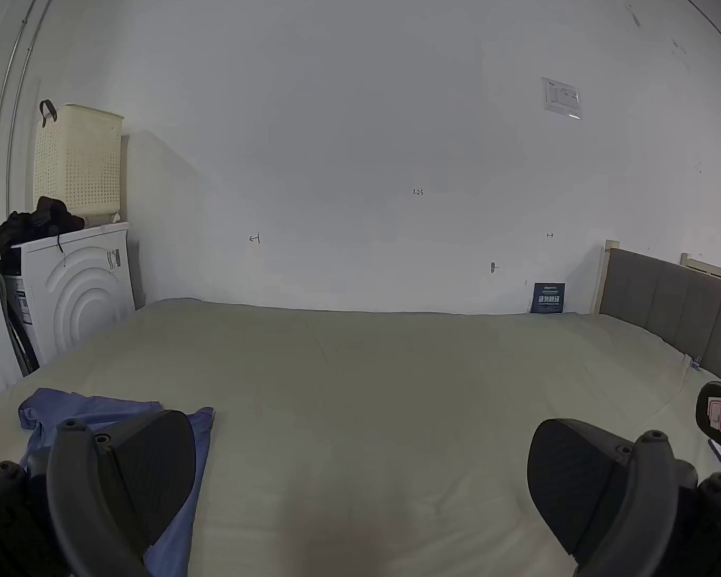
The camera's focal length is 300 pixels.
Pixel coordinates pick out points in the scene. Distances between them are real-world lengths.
If I drew a straight line from point (345, 499) to point (245, 162), how long would it be?
116.6 centimeters
Distance of point (189, 292) from camera < 68 centimeters? (yes/no)
No
Which one is closer to the lens, point (245, 162) or point (345, 499), in this image?
Point (345, 499)
